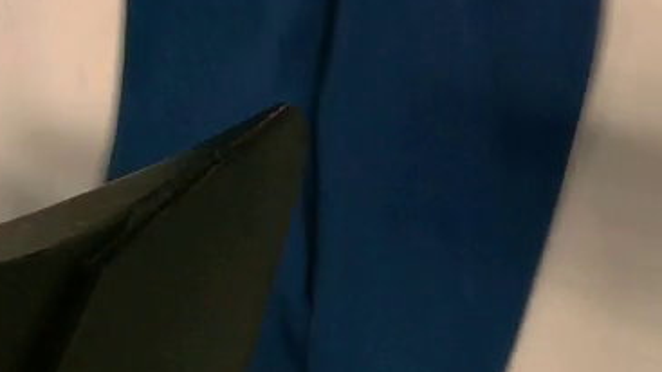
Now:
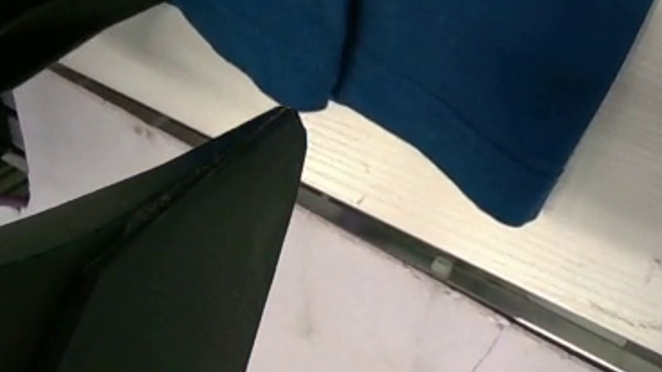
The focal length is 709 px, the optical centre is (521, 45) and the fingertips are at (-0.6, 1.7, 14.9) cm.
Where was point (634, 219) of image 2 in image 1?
out of view
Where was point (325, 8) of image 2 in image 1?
[288, 320]
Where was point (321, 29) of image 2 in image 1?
[285, 340]
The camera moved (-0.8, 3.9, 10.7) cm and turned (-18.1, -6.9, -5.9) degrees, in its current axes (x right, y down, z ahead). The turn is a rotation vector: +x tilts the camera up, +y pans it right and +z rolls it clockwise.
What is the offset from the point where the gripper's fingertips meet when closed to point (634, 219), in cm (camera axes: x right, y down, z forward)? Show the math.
Same point in image 1: out of view, so can't triangulate
Estimated depth ≈ 24.4 cm
Right of the camera = (x − centre x) × depth / focal length = (634 − 521) × 24.4 / 709 = 3.9 cm
Down from the camera = (y − centre y) × depth / focal length = (219 − 45) × 24.4 / 709 = 6.0 cm
From the fingertips = (right, down, depth) − fingertips = (3.9, 6.0, 24.4) − (-0.6, 1.7, 14.9) = (4.5, 4.3, 9.5) cm
Is that point where the fingertips would close? no
